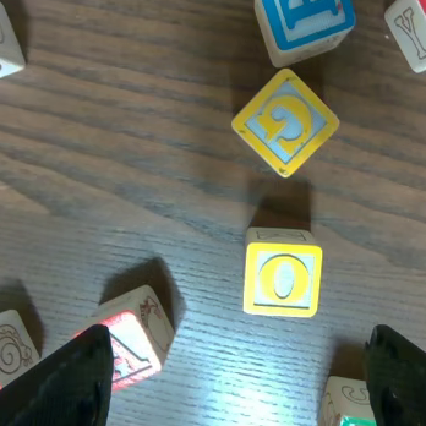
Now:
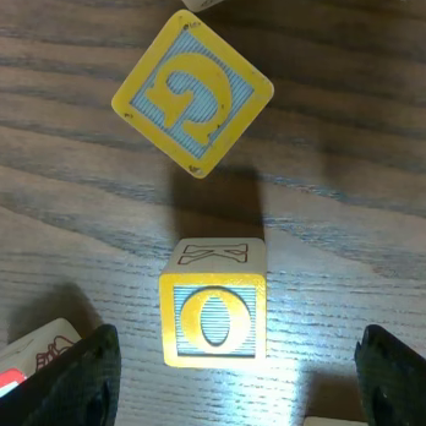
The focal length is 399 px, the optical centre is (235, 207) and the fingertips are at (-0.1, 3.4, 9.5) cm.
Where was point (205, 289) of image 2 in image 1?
[279, 255]
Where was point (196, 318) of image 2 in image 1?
[270, 277]
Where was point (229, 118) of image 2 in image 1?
[309, 139]
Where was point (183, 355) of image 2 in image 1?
[257, 304]
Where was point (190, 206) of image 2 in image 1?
[259, 204]
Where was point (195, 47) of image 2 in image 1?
[292, 92]
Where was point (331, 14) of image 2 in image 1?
[369, 77]
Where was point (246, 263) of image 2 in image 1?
[306, 241]
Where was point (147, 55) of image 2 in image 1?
[259, 94]
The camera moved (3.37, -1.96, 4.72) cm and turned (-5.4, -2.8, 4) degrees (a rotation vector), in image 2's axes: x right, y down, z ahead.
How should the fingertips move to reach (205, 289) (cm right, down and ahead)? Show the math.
Same point in image 1: (279, 255)
Lens distortion: small
With the camera's turn undone = (279, 255) rotated by (5.4, 2.8, -4) degrees = (300, 214)
Shift in x = 300 - 205 = 95 px
Pixels from centre = 300 - 235 = 65 px
Depth = (focal length × move right - pixels from centre × move ahead) / shift = (399 × 3.37 - 65 × 4.72) / 95 = (1344.63 - 306.8) / 95 = 1037.83 / 95 = 10.9 cm
Right of the camera = (x - centre x) × depth / focal length = (205 - 235) × 10.9 / 399 = -0.8 cm
Down from the camera = (y - centre y) × depth / focal length = (289 - 207) × 10.9 / 399 = 2.2 cm
Offset = (right, down, depth) - fingertips = (-0.8, 2.2, 10.9) - (-0.1, 3.4, 9.5) = (-0.7, -1.2, 1.4) cm
If I closed now, would that point be between the fingertips? no
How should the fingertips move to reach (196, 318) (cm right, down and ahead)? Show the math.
Same point in image 1: (270, 277)
Lens distortion: small
With the camera's turn undone = (270, 277) rotated by (5.4, 2.8, -4) degrees = (293, 236)
Shift in x = 293 - 196 = 97 px
Pixels from centre = 293 - 235 = 58 px
Depth = (focal length × move right - pixels from centre × move ahead) / shift = (399 × 3.37 - 58 × 4.72) / 97 = (1344.63 - 273.76) / 97 = 1070.87 / 97 = 11.0 cm
Right of the camera = (x - centre x) × depth / focal length = (196 - 235) × 11.0 / 399 = -1.1 cm
Down from the camera = (y - centre y) × depth / focal length = (318 - 207) × 11.0 / 399 = 3.1 cm
Offset = (right, down, depth) - fingertips = (-1.1, 3.1, 11.0) - (-0.1, 3.4, 9.5) = (-1.0, -0.3, 1.5) cm
If I closed now, would that point be between the fingertips? maybe
